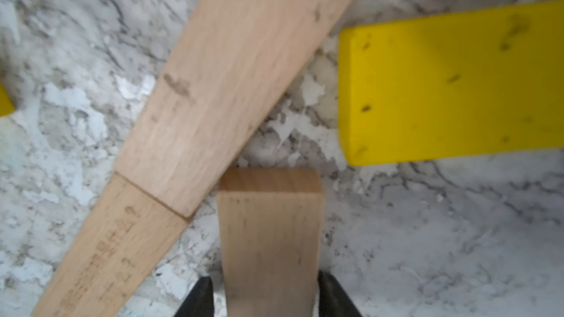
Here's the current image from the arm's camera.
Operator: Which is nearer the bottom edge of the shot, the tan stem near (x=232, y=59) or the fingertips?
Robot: The fingertips
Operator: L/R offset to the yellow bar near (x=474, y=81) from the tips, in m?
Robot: 0.046 to the right
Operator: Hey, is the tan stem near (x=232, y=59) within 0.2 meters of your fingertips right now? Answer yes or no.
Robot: Yes
